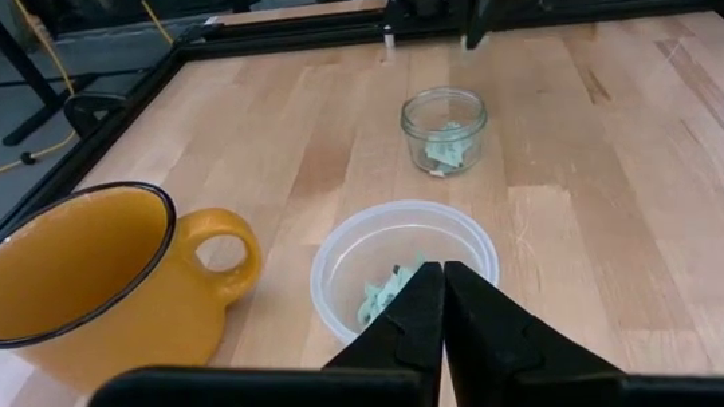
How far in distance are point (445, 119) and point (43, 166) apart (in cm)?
242.1

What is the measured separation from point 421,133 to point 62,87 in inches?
123.69

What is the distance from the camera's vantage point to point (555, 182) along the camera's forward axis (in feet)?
1.131

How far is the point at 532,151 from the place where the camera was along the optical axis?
378 mm

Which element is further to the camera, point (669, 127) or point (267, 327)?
point (669, 127)

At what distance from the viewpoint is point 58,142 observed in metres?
2.335

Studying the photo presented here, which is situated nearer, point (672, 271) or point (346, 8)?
point (672, 271)

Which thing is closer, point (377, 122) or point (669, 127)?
point (669, 127)

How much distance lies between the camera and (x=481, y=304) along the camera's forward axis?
0.077 m

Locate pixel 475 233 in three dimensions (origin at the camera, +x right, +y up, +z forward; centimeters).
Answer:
(6.8, -1.8, 25.7)

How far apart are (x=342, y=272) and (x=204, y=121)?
33.3 centimetres

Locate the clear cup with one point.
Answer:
(405,263)

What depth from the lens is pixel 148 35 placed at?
10.545 feet

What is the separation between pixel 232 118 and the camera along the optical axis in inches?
20.14

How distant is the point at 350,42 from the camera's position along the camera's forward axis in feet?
1.983

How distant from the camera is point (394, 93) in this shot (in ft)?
1.621

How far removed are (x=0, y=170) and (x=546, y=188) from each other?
8.730 ft

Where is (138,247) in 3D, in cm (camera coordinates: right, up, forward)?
(-14.6, -2.9, 29.3)
